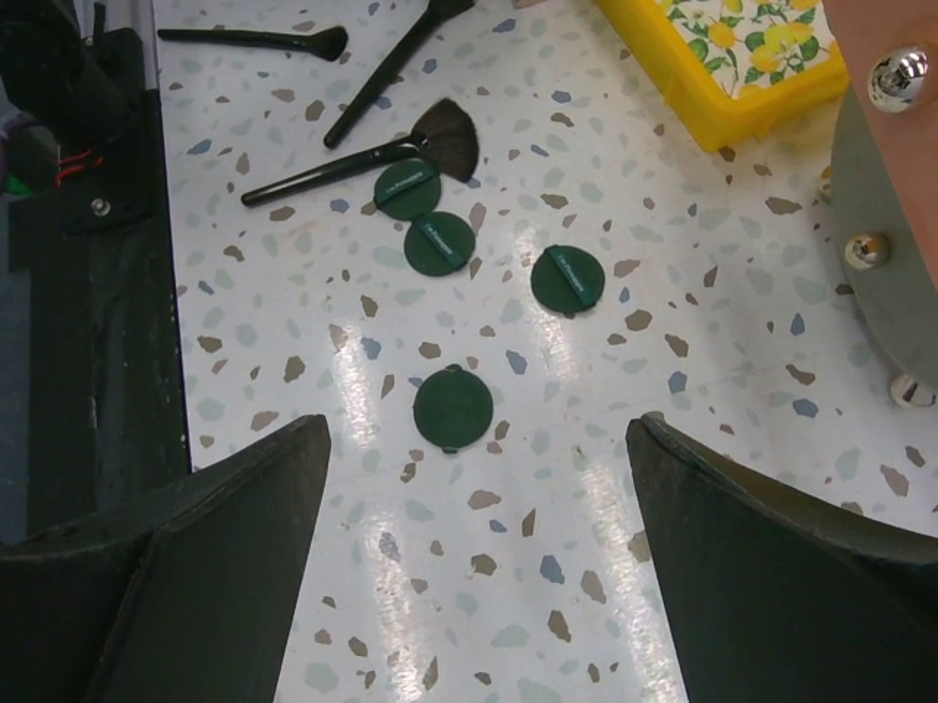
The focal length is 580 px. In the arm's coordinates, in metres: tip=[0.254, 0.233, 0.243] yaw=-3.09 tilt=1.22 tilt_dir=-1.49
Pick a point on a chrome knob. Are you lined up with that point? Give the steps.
Chrome knob: at (900, 73)
Where the gripper would land, going straight down: (507, 510)
Gap right in the image ≈ 0.145 m
Gap up in the image ≈ 0.127 m
Image right, in the arm's axes = (cos(yaw), sin(yaw)) = (cos(-3.09), sin(-3.09)) = (-0.999, -0.052)
Image up, in the arm's axes = (-sin(yaw), cos(yaw)) = (0.052, -0.999)
Move = gap right × image right + gap up × image up = 0.145 × (-0.999, -0.052) + 0.127 × (0.052, -0.999) = (-0.138, -0.134) m
Target = tip + move = (0.254, 0.233) + (-0.138, -0.134) = (0.116, 0.099) m
Length of the move = √((-0.138)² + (-0.134)²) = 0.192 m
Lined up (within 0.02 m)? 0.192 ≥ 0.02, so no
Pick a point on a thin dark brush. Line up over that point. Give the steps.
Thin dark brush: at (444, 132)
Where the gripper would land, going straight down: (507, 510)
Gap right in the image ≈ -0.044 m
Gap up in the image ≈ 0.281 m
Image right, in the arm's axes = (cos(yaw), sin(yaw)) = (cos(-3.09), sin(-3.09)) = (-0.999, -0.052)
Image up, in the arm's axes = (-sin(yaw), cos(yaw)) = (0.052, -0.999)
Move = gap right × image right + gap up × image up = -0.044 × (-0.999, -0.052) + 0.281 × (0.052, -0.999) = (0.059, -0.278) m
Target = tip + move = (0.254, 0.233) + (0.059, -0.278) = (0.313, -0.045) m
Length of the move = √(0.059² + (-0.278)²) = 0.284 m
Lined up before the move (within 0.02 m)? 0.284 ≥ 0.02, so no
